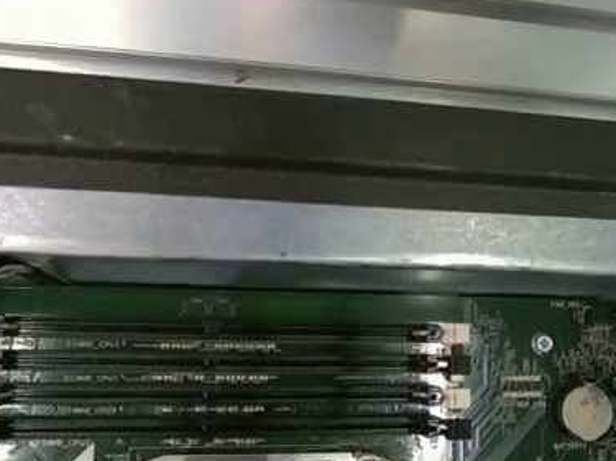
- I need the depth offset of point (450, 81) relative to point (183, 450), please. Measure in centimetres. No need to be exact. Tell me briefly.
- 7 cm more distance.
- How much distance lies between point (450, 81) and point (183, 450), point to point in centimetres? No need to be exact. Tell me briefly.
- Roughly 18 cm.
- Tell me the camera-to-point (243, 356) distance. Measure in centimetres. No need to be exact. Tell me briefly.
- It's about 21 cm away.
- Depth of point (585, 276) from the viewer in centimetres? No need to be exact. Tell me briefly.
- 8 cm or so.
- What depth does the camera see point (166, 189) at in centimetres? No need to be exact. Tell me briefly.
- Point (166, 189) sits about 7 cm away.
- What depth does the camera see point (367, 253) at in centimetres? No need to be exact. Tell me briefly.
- Roughly 7 cm.
